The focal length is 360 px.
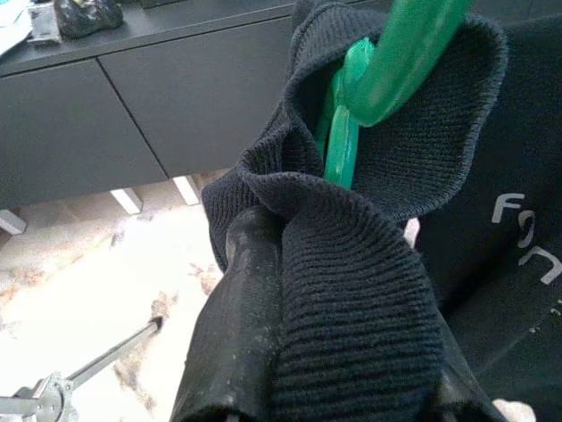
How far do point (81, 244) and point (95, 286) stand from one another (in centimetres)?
15.3

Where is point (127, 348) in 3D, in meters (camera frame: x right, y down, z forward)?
(-0.283, 0.253, 0.650)

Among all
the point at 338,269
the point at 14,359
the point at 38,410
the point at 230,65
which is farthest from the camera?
the point at 14,359

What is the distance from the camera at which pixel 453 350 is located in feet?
0.19

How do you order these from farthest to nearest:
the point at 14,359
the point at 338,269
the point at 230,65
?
the point at 14,359 > the point at 230,65 > the point at 338,269

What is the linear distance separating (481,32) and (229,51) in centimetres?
55.3

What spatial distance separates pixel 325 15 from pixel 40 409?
54.2cm

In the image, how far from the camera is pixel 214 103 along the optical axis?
2.108 ft

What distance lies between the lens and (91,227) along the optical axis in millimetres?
1001

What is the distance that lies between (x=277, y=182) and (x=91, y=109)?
0.68 metres

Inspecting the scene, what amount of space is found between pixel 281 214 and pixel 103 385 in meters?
0.85

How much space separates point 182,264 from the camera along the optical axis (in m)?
0.88

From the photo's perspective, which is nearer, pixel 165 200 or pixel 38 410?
pixel 38 410

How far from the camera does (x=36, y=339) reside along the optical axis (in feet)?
2.75

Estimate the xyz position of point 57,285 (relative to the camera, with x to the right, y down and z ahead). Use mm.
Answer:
(-580, 194, 916)

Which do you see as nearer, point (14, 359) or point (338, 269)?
point (338, 269)

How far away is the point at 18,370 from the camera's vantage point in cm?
80.2

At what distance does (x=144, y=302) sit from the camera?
84.3 centimetres

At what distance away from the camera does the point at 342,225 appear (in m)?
0.06

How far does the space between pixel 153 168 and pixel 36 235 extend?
1.712 ft

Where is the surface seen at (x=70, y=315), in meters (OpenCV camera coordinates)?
(-0.514, 0.254, 0.860)

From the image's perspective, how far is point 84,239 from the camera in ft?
3.22

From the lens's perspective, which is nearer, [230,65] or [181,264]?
[230,65]
